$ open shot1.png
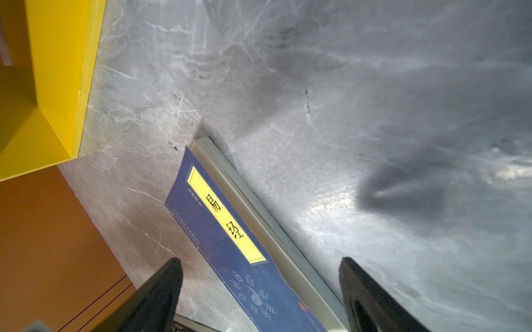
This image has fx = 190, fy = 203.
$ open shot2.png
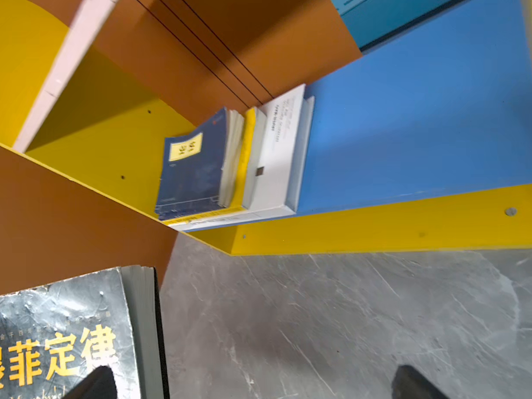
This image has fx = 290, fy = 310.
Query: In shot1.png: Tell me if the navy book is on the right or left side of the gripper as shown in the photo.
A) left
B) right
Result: A)
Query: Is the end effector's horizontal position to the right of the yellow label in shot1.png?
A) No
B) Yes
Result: B)
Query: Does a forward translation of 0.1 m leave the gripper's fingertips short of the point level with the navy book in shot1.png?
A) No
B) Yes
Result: A)
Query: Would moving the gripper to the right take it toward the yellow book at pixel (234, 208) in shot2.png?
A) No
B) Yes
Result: A)
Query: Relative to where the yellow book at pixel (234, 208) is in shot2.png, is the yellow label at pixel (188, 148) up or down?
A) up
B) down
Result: A)
